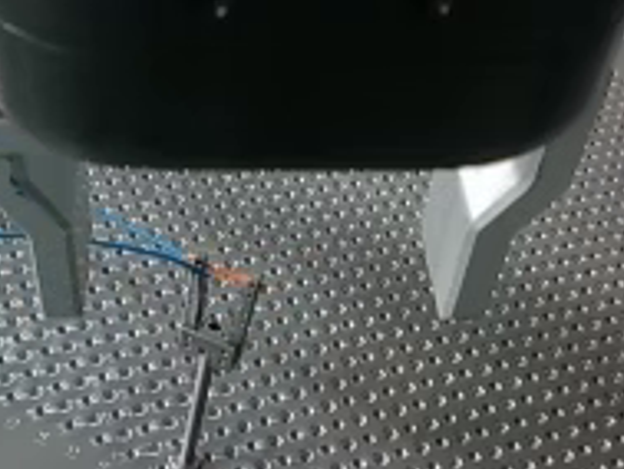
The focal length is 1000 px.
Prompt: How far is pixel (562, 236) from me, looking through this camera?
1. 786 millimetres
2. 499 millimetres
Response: 1. 786 millimetres

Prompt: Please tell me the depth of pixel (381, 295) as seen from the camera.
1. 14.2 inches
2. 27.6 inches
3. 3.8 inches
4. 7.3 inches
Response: 2. 27.6 inches

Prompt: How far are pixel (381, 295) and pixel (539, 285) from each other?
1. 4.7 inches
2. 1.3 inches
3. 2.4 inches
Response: 1. 4.7 inches

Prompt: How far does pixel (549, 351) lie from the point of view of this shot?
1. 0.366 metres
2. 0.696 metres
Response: 2. 0.696 metres

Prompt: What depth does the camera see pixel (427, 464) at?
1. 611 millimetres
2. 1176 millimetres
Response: 1. 611 millimetres

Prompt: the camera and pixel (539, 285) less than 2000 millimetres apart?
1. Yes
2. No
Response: 1. Yes

